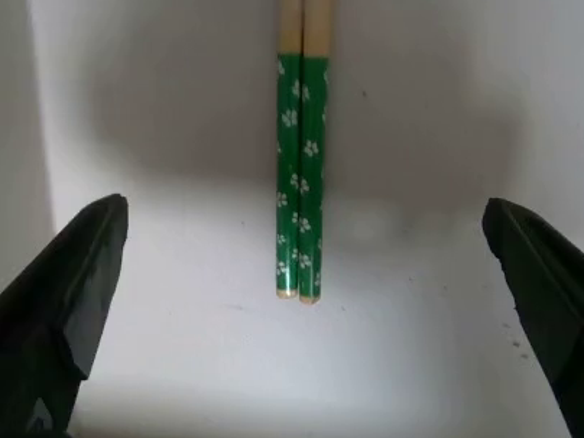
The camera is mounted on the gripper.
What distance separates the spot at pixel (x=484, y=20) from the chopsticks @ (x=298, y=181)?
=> About 7.8 cm
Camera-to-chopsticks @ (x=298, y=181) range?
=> About 16.3 cm
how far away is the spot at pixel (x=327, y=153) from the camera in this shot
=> About 16.8 cm
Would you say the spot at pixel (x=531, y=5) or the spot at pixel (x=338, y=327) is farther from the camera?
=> The spot at pixel (x=338, y=327)
